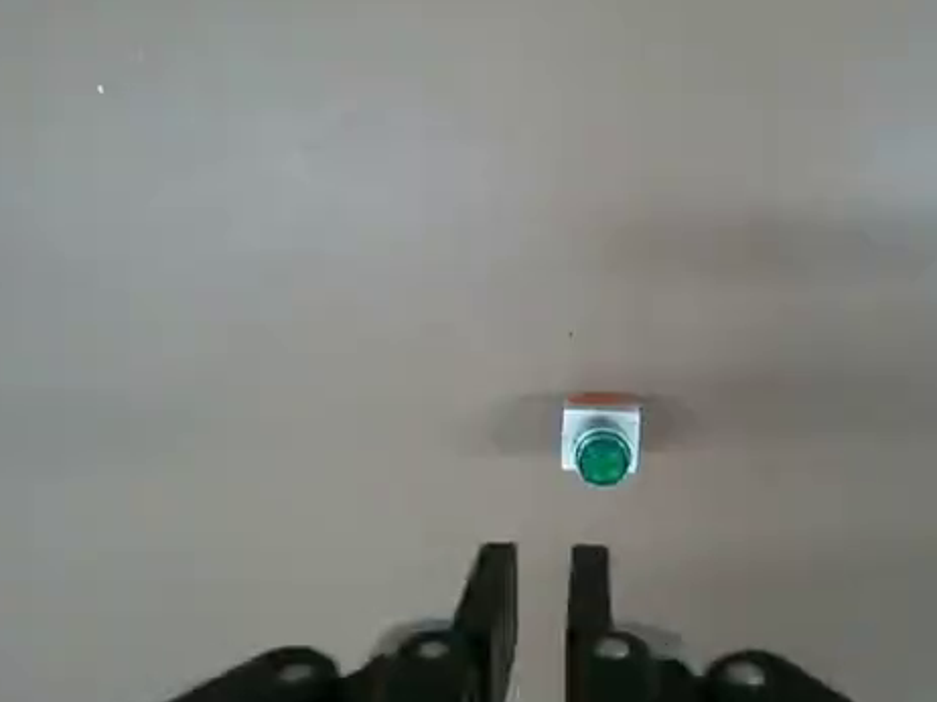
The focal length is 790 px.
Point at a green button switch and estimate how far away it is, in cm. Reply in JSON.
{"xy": [605, 457], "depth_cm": 34.9}
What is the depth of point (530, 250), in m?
0.405
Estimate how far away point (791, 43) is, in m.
0.394
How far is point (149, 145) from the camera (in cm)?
39.2
